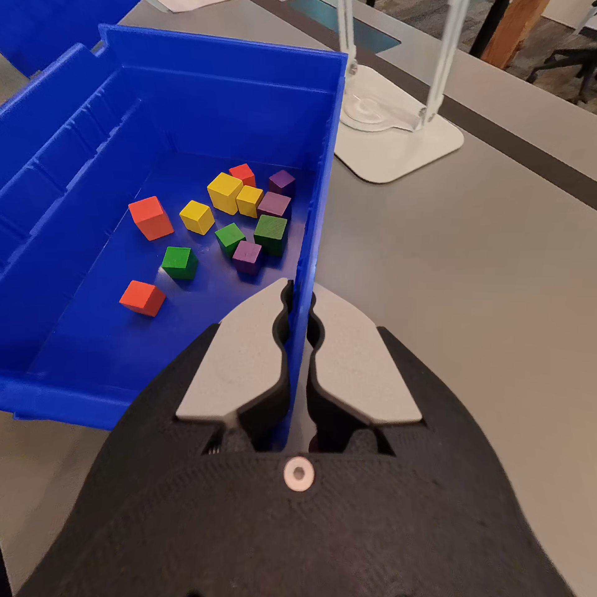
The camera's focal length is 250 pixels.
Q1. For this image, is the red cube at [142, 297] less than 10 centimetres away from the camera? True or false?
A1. False.

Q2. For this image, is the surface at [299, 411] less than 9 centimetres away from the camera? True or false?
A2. False.

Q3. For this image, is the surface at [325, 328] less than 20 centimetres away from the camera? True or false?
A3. True.

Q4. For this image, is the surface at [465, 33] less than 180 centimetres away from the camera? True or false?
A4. False.

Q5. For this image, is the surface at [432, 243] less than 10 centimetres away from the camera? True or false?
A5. False.

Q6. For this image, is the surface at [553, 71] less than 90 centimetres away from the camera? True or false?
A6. False.

